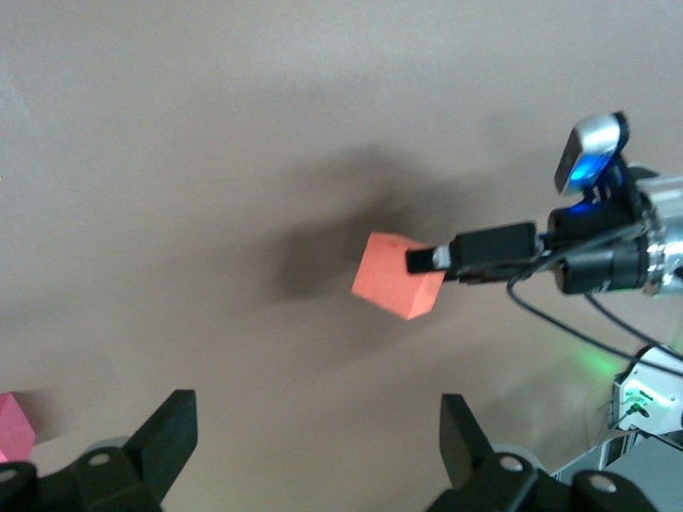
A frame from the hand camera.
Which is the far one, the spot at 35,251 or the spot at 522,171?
The spot at 522,171 is more distant.
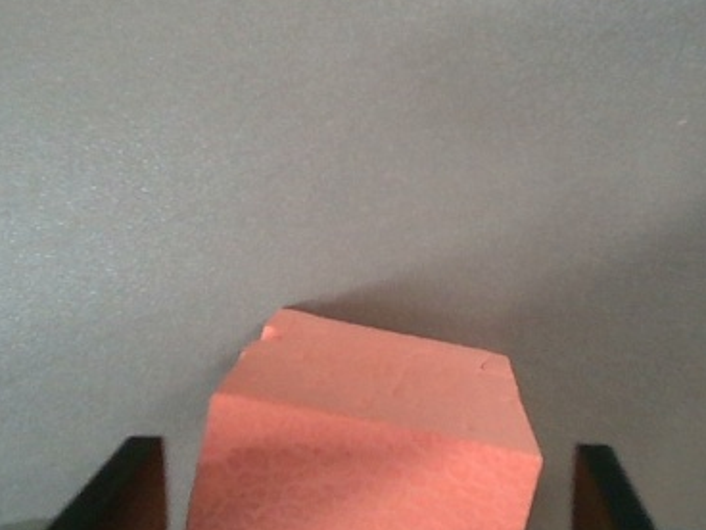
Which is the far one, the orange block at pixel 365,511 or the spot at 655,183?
The spot at 655,183 is more distant.
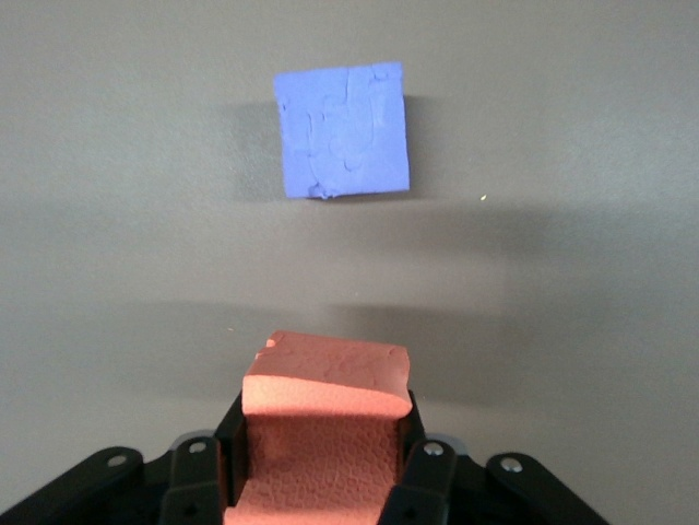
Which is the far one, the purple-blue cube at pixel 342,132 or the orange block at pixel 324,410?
The purple-blue cube is more distant.
